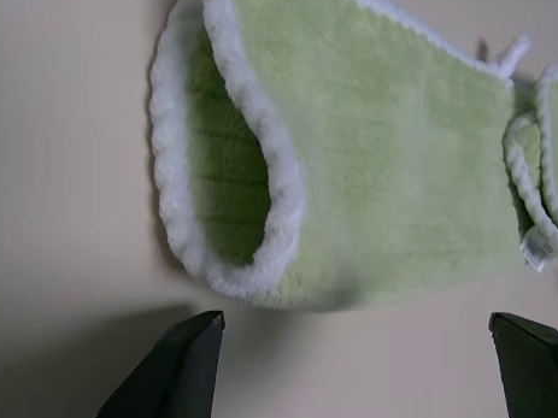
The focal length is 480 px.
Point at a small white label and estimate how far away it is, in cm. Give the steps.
Pixel: (535, 245)
Edges: (526, 258), (548, 237)
Apparent size = √((548 − 526)² + (258 − 237)²) = 30 px
Actual size ≈ 1.7 cm
Distance = focal length × actual size / apparent size = 480 × 1.7 / 30 = 27.2 cm
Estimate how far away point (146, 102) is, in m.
0.146
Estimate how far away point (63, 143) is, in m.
0.128
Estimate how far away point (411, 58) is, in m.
0.197
